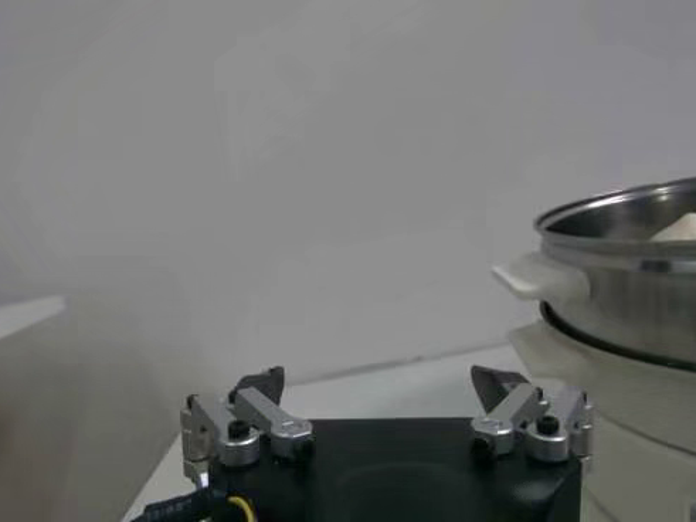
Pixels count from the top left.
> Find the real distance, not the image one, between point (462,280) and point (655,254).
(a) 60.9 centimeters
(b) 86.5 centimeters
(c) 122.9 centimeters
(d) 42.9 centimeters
d
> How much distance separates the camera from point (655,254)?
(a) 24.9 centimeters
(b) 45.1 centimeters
a
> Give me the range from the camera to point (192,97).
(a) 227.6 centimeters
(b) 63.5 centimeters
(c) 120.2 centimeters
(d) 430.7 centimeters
b
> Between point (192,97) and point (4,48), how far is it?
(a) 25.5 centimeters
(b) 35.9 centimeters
a
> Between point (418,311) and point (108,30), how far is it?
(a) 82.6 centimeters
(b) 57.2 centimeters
b
